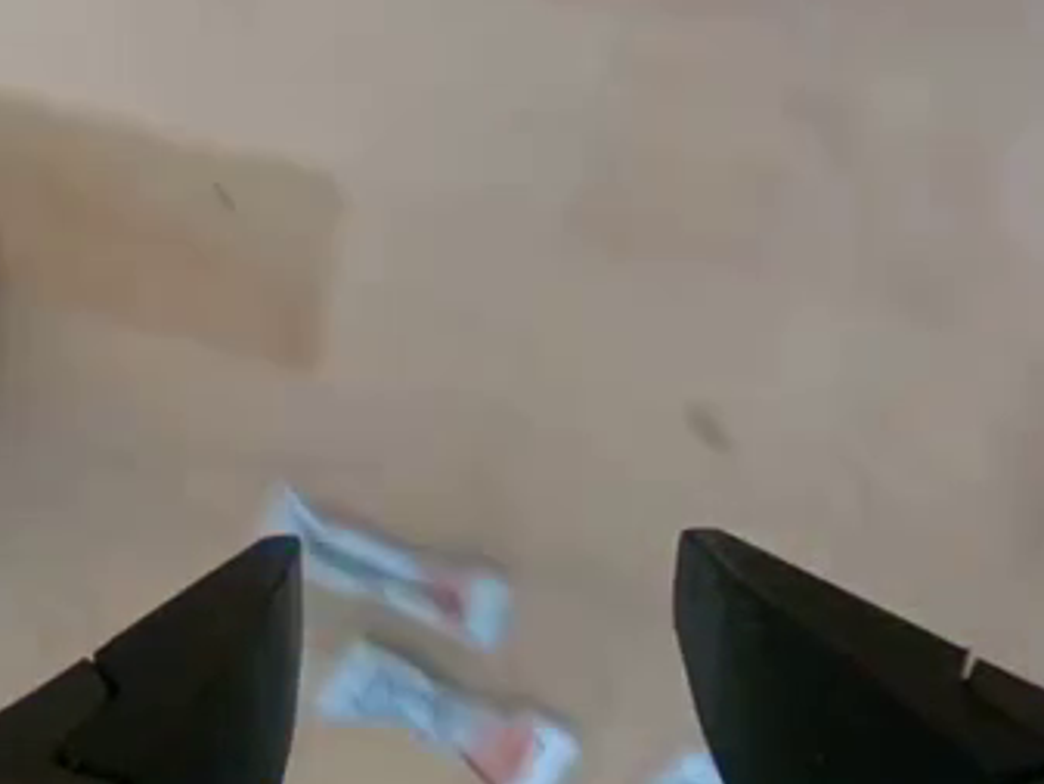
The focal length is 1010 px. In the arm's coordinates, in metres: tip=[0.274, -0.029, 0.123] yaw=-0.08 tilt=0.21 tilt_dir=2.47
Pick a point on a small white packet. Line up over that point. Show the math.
Small white packet: pixel (512, 745)
Going straight down, the gripper lands at: (531, 347)
Error right in the picture ≈ -0.001 m
Error up in the picture ≈ -0.102 m
Picture right, in the arm's axes = (cos(yaw), sin(yaw)) = (cos(-0.08), sin(-0.08)) = (0.997, -0.080)
Picture up, in the arm's axes = (-sin(yaw), cos(yaw)) = (0.080, 0.997)
Move = error right × picture right + error up × picture up = -0.001 × (0.997, -0.080) + (-0.102) × (0.080, 0.997) = (-0.009, -0.102) m
New position = tip + move = (0.274, -0.029) + (-0.009, -0.102) = (0.265, -0.131) m
Distance to move = √((-0.009)² + (-0.102)²) = 0.102 m
Lined up to begin with (within 0.02 m)? 0.102 ≥ 0.02, so no
